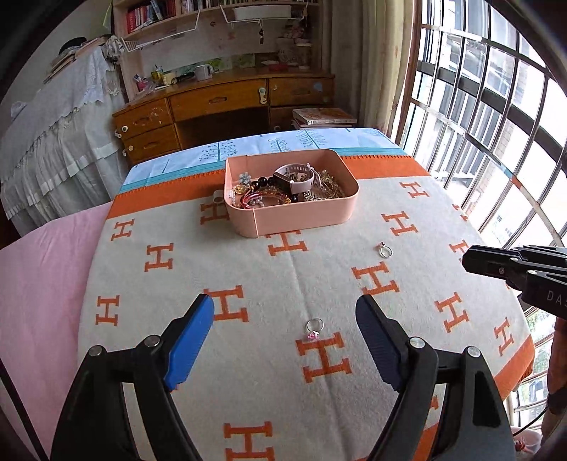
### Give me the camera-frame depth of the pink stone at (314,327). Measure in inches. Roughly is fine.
Approximately 8 inches

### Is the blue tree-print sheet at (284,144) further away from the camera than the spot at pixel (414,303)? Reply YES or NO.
YES

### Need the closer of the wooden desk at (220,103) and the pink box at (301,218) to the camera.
The pink box

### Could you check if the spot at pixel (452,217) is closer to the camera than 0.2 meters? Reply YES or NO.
NO

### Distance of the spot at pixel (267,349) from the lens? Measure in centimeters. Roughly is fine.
Approximately 19 centimeters

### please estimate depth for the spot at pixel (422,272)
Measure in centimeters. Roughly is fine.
Approximately 24 centimeters

